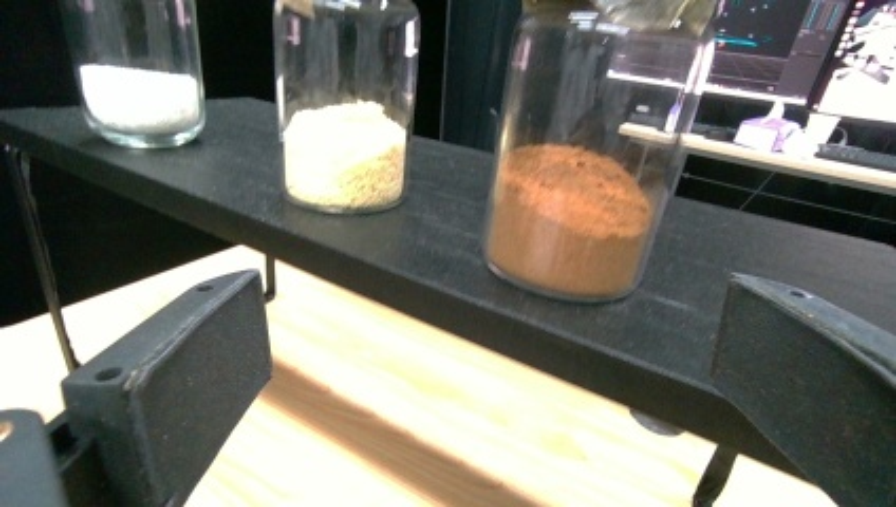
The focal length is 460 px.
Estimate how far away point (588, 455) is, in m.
0.37
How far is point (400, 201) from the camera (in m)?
0.21
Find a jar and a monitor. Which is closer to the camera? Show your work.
Jar: at (347, 41), depth ≈ 16.7 cm
Monitor: at (776, 34), depth ≈ 139.2 cm
Compare the depths: 16.7 < 139.2
Answer: jar
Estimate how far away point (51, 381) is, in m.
0.38
